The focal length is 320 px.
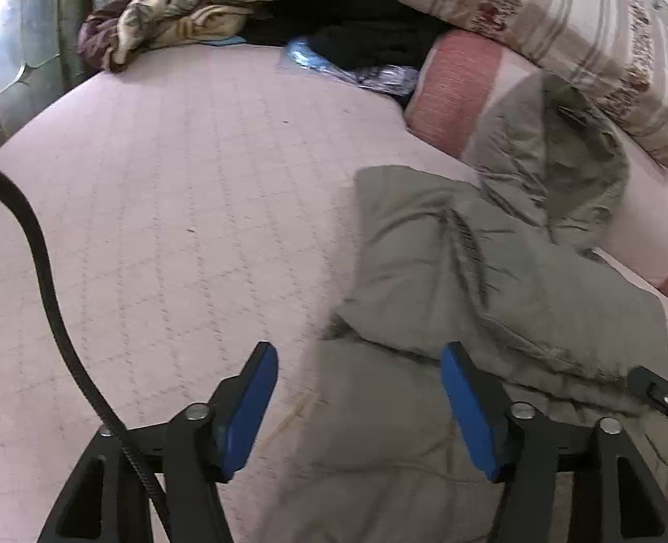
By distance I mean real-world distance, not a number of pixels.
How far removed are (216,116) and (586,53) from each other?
0.572 meters

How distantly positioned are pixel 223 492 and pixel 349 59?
1.873ft

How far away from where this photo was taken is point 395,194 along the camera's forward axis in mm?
255

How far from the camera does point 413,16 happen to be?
16.84 inches

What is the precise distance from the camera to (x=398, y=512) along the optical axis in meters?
0.136

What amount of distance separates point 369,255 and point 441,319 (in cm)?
6.8

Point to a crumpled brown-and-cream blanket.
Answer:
(192, 6)

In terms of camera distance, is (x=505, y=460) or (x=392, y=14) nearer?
(x=505, y=460)

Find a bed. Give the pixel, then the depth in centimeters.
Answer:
(166, 209), 25.0 centimeters

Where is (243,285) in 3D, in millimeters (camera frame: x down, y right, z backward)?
(10, -68, -232)

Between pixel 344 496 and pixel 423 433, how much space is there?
61 mm

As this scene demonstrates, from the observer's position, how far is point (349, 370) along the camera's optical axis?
0.177 m

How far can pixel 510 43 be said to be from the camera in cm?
36.7

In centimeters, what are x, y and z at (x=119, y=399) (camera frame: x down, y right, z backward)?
(8.2, -13.9, -15.9)

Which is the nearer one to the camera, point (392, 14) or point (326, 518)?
point (326, 518)

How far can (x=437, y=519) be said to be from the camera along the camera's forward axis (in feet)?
0.449

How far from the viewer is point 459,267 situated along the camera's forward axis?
0.213 meters

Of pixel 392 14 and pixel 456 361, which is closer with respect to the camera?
pixel 456 361

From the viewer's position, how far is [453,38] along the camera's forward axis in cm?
40.7
